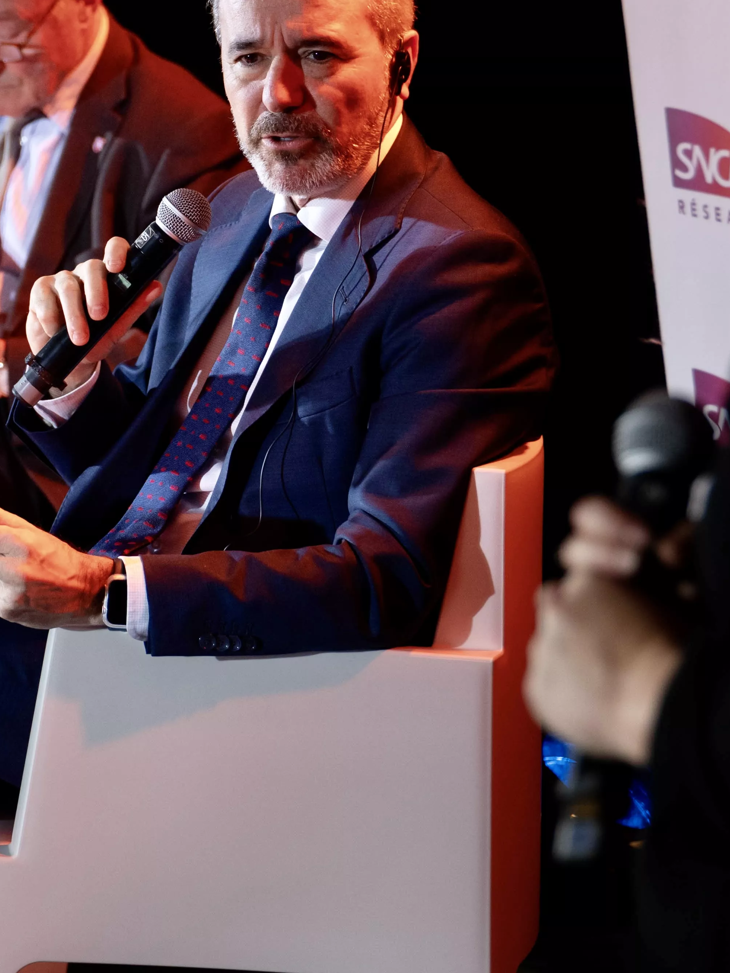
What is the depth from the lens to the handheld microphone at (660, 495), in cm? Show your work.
Opposite edges: (668, 392), (598, 857)
Actual size parallel to the image plane ≈ 26.0 cm
Size in the image = √((668 − 598)² + (857 − 392)²) = 470 px
Focal length ≈ 4980 px
Distance = focal length × actual size ÷ size in the image = 4980 × 26.0 ÷ 470 = 275.5 cm
